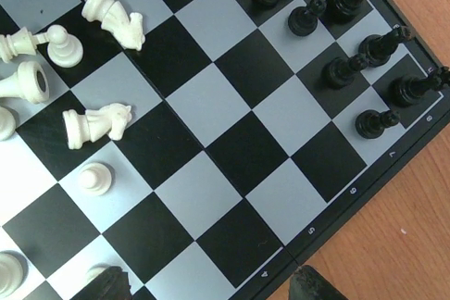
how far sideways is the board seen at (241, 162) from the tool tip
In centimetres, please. right: 1.5 centimeters
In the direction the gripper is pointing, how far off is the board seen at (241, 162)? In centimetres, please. about 9.4 centimeters
